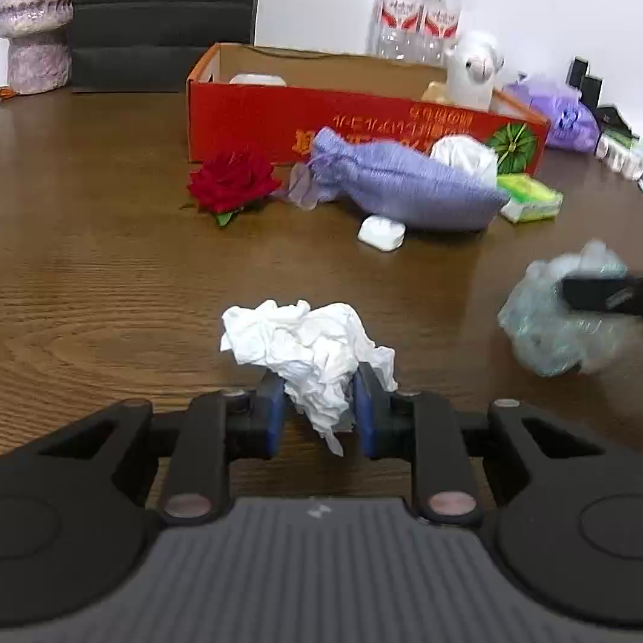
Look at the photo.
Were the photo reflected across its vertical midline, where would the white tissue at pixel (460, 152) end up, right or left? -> left
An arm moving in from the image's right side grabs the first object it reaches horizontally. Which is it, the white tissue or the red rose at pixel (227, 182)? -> the white tissue
